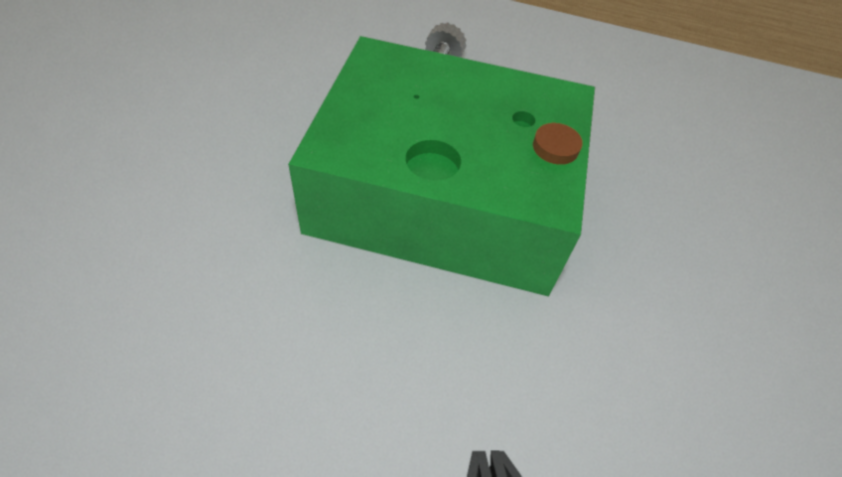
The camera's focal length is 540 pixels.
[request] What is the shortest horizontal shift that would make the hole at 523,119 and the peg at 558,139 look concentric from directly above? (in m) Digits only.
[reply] 0.034
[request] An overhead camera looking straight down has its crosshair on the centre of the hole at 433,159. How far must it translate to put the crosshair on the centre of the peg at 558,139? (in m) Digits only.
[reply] 0.087
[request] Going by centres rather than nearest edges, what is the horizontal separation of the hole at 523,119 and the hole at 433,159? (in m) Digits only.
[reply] 0.080
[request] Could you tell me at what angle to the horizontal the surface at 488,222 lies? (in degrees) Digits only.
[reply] 90
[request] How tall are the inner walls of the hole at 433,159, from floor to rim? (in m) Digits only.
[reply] 0.013
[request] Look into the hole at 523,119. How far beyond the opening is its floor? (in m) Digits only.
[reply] 0.009
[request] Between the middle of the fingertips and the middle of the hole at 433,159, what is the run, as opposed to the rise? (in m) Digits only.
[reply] 0.228
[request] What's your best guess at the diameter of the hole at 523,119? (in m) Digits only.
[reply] 0.017
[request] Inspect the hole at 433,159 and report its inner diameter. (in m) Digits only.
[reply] 0.037
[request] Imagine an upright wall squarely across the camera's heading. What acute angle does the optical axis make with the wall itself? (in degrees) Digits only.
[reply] 36
